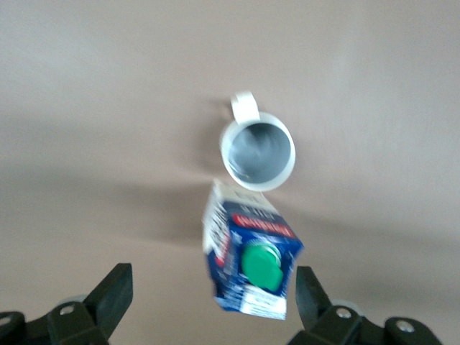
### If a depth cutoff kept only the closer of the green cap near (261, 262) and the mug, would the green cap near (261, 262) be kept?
yes

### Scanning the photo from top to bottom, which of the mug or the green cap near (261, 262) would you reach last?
the green cap

